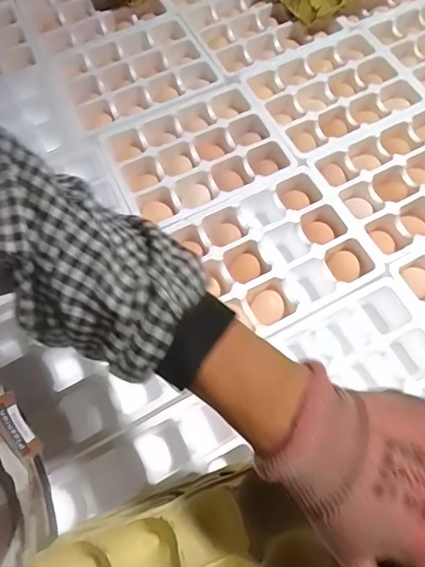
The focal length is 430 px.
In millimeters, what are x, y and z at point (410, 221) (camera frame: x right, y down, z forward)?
(272, -87, 591)

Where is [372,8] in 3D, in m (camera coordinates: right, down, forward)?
(0.286, -0.492, 0.730)

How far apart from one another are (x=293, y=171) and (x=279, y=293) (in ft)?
0.591

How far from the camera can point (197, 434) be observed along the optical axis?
1.566 feet

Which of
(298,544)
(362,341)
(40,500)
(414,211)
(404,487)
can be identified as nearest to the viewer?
(404,487)

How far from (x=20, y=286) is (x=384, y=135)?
56.7cm

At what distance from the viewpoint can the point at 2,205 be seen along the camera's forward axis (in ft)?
0.742

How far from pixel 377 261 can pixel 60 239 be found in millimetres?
421

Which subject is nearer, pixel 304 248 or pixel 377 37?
pixel 304 248

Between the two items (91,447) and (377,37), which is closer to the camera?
(91,447)

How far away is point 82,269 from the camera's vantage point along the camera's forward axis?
234mm

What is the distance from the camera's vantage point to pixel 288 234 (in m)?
0.557

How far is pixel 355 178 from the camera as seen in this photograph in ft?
1.917

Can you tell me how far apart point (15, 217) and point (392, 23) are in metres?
0.747

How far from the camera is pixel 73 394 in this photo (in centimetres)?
48.7

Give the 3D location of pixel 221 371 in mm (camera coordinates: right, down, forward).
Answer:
(5, 48, 244)

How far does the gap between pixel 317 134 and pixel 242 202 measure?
0.170 m

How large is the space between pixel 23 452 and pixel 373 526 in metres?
0.204

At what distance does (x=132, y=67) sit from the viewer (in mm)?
655

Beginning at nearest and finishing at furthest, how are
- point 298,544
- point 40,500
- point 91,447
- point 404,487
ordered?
point 404,487 → point 298,544 → point 40,500 → point 91,447

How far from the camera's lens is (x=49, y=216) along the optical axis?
0.774 ft

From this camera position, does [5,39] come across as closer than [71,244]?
No

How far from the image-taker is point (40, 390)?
1.571 feet
